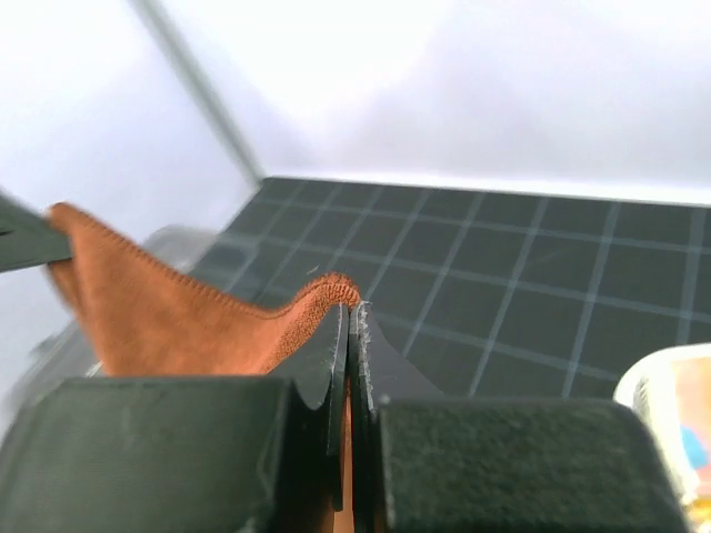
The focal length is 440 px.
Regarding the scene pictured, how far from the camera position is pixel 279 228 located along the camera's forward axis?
0.909 meters

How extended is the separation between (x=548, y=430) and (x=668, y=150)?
2.367 ft

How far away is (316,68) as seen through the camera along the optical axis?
0.771 metres

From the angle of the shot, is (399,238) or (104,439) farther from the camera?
(399,238)

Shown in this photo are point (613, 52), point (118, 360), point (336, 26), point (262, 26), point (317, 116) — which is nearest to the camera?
point (118, 360)

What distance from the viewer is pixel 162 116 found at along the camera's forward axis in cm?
89.8

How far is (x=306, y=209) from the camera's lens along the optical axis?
918 mm

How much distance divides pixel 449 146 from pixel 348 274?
0.946 ft

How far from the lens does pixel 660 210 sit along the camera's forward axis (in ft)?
2.050

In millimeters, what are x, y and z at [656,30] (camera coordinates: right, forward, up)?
(347, 500, 273)

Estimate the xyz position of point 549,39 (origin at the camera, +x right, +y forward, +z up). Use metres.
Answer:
(0.249, 0.559, 0.294)

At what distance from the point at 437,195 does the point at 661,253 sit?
364mm

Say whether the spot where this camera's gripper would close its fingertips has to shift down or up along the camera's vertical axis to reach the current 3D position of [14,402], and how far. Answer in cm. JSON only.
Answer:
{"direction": "down", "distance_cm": 21.5}

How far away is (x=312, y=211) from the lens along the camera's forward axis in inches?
35.71

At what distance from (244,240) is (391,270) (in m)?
0.312

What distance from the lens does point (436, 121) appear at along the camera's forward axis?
2.425 ft

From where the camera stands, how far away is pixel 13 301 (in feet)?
2.394

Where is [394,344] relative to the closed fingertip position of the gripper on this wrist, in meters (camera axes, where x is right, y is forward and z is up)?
(0.058, 0.483, -0.096)

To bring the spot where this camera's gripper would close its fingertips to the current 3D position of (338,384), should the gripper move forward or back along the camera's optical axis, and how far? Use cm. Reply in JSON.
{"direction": "back", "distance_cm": 6.5}

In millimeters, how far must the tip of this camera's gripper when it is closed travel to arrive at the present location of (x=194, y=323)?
127

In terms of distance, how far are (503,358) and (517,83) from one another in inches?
15.32

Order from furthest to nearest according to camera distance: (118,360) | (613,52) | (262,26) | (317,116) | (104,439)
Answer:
(317,116)
(262,26)
(613,52)
(118,360)
(104,439)

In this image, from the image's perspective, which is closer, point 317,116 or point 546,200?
point 546,200

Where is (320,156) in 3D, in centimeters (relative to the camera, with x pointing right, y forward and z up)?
(-8.0, 95.2, 24.1)

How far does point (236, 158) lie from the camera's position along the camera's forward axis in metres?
1.072

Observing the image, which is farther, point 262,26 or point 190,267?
point 190,267

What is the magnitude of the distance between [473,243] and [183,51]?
0.702 meters
